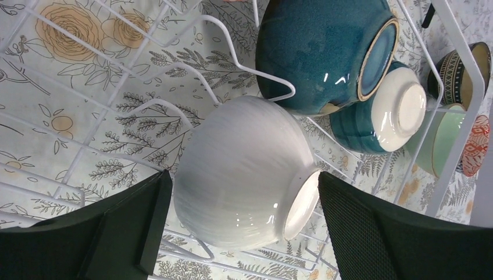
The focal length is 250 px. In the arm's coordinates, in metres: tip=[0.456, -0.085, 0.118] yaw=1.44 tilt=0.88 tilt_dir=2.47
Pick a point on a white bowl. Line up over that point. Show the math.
White bowl: at (244, 168)
Where the gripper would land: (243, 174)
Error right in the image ≈ -0.003 m
Error up in the image ≈ 0.004 m
Image right, in the arm's axes = (cos(yaw), sin(yaw)) = (cos(1.44), sin(1.44)) = (0.130, 0.991)
Image up, in the arm's axes = (-sin(yaw), cos(yaw)) = (-0.991, 0.130)
Move = error right × image right + error up × image up = -0.003 × (0.130, 0.991) + 0.004 × (-0.991, 0.130) = (-0.004, -0.002) m
Target = tip + move = (0.456, -0.085) + (-0.004, -0.002) = (0.452, -0.087) m
Distance to move = √((-0.004)² + (-0.002)²) = 0.004 m
Lined up already (within 0.02 m)? 0.004 < 0.02, so yes
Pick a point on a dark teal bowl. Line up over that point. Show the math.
Dark teal bowl: at (320, 47)
Where the gripper would land: (243, 174)
Error right in the image ≈ 0.054 m
Error up in the image ≈ 0.078 m
Image right, in the arm's axes = (cos(yaw), sin(yaw)) = (cos(1.44), sin(1.44)) = (0.130, 0.991)
Image up, in the arm's axes = (-sin(yaw), cos(yaw)) = (-0.991, 0.130)
Move = error right × image right + error up × image up = 0.054 × (0.130, 0.991) + 0.078 × (-0.991, 0.130) = (-0.070, 0.064) m
Target = tip + move = (0.456, -0.085) + (-0.070, 0.064) = (0.386, -0.021) m
Distance to move = √((-0.070)² + 0.064²) = 0.095 m
Lined up already (within 0.02 m)? 0.095 ≥ 0.02, so no
